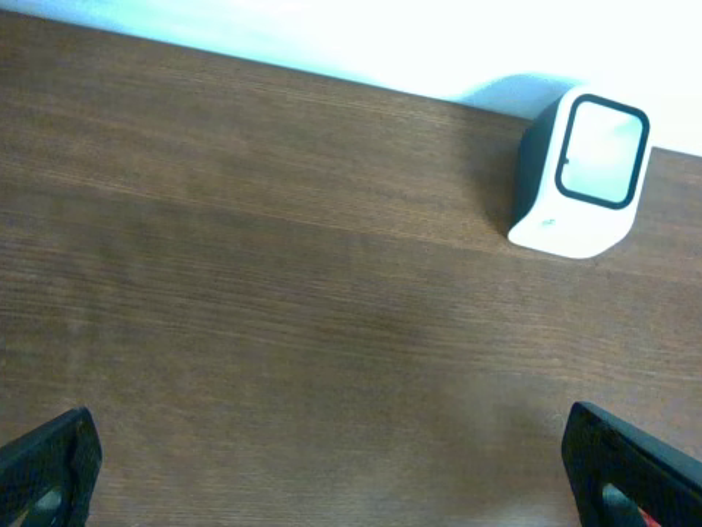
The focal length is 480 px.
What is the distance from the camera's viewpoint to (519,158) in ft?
1.53

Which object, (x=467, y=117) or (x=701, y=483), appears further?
(x=467, y=117)

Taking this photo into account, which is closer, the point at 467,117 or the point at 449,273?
the point at 449,273

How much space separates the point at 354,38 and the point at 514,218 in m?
0.21

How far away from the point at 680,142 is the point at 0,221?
25.18 inches

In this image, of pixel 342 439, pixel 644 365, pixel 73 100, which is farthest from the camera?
pixel 644 365

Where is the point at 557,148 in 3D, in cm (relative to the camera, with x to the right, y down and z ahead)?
(16.8, -9.3, 39.0)

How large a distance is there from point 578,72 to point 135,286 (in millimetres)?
414

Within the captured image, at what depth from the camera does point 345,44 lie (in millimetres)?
414

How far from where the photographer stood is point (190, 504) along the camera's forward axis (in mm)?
327

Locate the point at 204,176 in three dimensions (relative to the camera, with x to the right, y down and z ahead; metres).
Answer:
(-0.123, -0.073, 0.394)

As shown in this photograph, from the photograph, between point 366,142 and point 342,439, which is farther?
point 366,142

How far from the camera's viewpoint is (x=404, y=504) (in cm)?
35.9

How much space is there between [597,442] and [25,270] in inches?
15.28

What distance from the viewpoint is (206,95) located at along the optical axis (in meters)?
0.41

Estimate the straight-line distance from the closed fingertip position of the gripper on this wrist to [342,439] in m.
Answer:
0.28

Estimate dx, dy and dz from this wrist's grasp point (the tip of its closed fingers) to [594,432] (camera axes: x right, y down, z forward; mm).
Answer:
(48, -3, -9)

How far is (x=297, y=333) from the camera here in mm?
376

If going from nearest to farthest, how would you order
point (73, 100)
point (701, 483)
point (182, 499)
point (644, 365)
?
1. point (701, 483)
2. point (182, 499)
3. point (73, 100)
4. point (644, 365)

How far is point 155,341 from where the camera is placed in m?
0.35

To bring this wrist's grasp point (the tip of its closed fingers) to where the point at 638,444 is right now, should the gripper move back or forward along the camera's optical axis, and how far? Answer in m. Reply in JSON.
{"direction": "back", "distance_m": 0.018}

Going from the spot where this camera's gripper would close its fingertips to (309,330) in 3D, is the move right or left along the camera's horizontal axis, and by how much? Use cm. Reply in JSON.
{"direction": "left", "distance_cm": 3.0}

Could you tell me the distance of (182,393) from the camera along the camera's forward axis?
0.35 m

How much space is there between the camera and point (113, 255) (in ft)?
1.19

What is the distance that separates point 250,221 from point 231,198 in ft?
0.09

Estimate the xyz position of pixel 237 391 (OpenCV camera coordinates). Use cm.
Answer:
(-8.6, 9.6, 35.4)

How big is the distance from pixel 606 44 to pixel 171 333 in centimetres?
41.4
